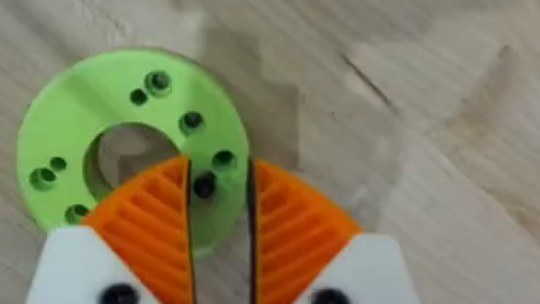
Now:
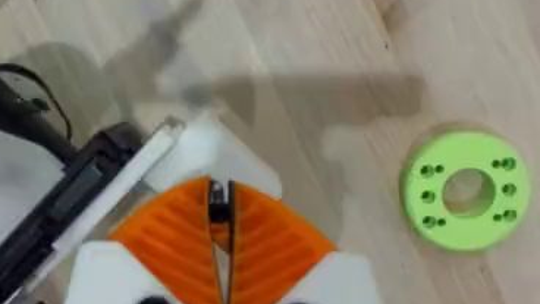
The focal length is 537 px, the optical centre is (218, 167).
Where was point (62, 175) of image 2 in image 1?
out of view
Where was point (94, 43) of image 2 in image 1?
out of view
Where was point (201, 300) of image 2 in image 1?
on the gripper
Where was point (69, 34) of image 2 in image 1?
out of view
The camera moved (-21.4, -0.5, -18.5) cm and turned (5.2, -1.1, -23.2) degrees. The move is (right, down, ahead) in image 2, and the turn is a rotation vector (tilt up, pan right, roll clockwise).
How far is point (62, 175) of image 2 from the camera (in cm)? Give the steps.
Same point in image 1: out of view, so can't triangulate
Estimated depth ≈ 23.5 cm
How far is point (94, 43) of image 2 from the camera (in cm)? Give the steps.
Same point in image 1: out of view, so can't triangulate
Estimated depth ≈ 41.5 cm
